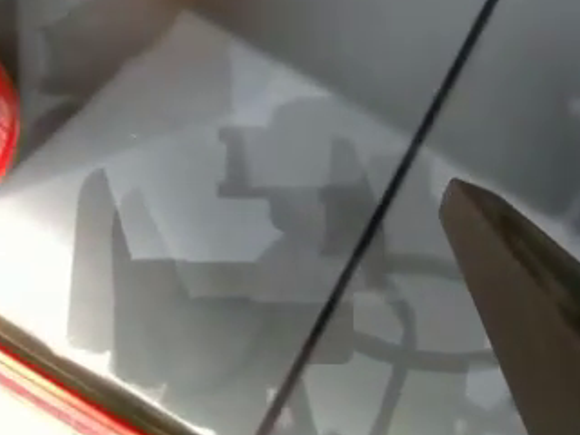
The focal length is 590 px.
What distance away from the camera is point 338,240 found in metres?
0.21

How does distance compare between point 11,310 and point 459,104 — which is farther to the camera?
point 459,104

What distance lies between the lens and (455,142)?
0.763 ft

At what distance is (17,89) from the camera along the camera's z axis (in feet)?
0.66

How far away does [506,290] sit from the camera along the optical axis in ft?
0.36

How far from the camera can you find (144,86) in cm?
21.2

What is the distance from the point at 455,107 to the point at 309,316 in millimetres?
96

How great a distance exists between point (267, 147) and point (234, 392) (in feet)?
0.28

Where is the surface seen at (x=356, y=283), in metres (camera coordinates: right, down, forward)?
(0.022, 0.023, 0.213)

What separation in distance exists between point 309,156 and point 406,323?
67 mm

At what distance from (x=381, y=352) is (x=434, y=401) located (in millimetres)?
23

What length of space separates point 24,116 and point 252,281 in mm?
100

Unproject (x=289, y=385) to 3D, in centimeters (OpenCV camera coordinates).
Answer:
(-0.1, 5.6, 20.0)

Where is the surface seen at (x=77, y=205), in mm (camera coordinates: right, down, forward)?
(-73, -4, 197)

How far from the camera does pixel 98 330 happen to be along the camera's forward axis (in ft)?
0.62

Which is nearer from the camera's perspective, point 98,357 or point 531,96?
point 98,357

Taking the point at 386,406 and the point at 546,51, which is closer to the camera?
the point at 386,406

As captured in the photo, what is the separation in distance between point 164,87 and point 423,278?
11.4cm

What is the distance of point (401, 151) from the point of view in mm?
227

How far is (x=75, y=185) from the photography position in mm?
199

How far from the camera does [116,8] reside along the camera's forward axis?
0.22 m
